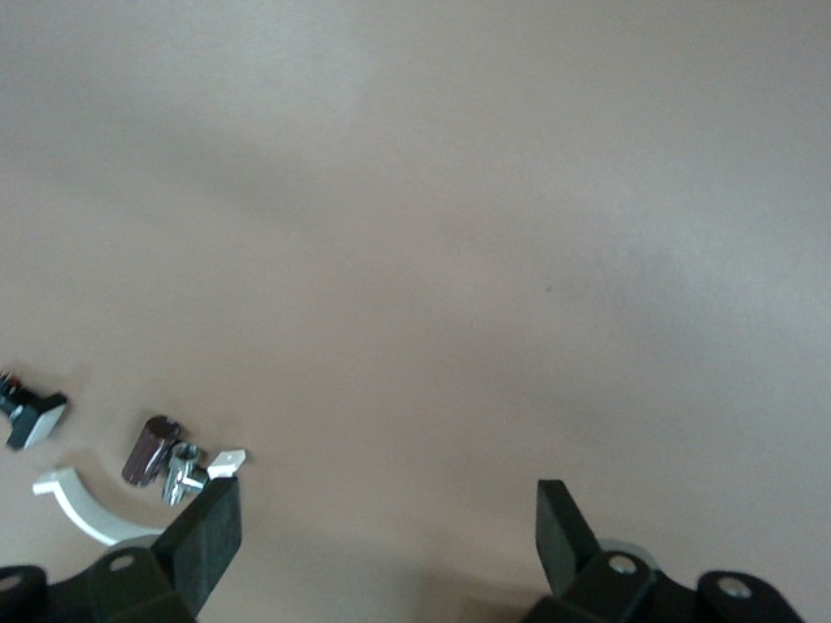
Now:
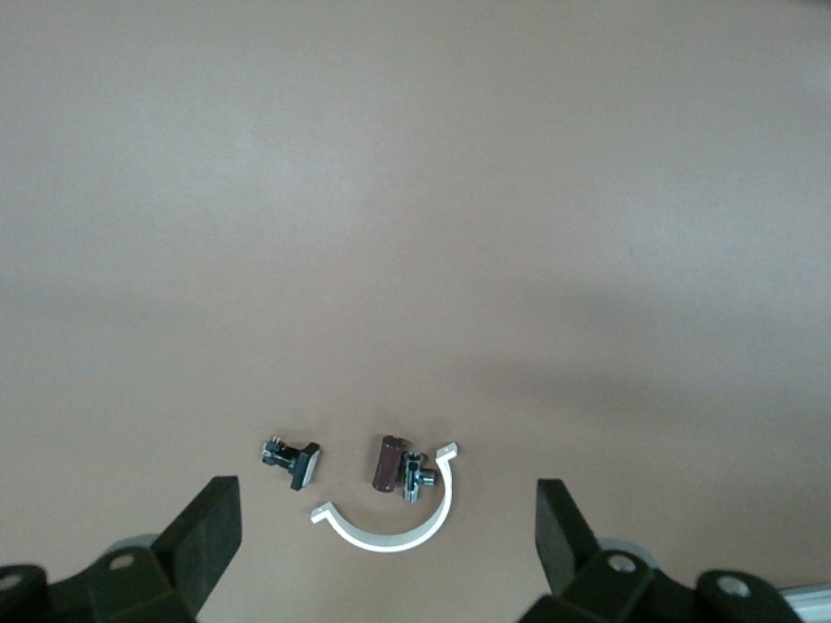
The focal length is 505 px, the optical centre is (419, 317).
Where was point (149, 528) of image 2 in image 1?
out of view
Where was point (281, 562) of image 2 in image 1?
out of view
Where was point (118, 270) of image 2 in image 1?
out of view
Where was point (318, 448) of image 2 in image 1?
[65, 402]
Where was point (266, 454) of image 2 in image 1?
out of view
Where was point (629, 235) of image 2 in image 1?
[552, 269]
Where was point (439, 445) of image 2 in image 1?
[224, 447]
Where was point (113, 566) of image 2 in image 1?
on the gripper
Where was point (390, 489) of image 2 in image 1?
[140, 485]
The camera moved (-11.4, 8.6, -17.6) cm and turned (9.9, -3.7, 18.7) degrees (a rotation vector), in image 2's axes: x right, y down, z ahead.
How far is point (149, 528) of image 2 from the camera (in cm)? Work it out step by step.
In image 1: out of view, so can't triangulate
Depth ~ 64.4 cm
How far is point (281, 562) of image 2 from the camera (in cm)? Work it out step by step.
In image 1: out of view, so can't triangulate
Depth ~ 64.8 cm
